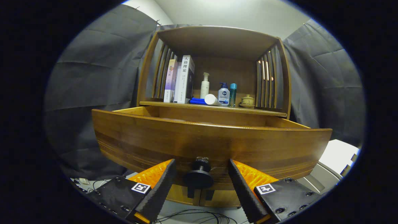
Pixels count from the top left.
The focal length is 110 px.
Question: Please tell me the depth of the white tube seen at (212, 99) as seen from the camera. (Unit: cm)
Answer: Approx. 35.6cm.

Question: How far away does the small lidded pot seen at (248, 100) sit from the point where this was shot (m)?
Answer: Approx. 0.561m.

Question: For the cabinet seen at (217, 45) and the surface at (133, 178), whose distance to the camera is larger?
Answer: The cabinet seen at (217, 45).

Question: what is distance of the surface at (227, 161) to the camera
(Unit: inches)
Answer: Approx. 5.1in.

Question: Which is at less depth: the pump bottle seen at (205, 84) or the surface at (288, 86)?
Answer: The surface at (288, 86).

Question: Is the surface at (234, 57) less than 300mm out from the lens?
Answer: Nope.

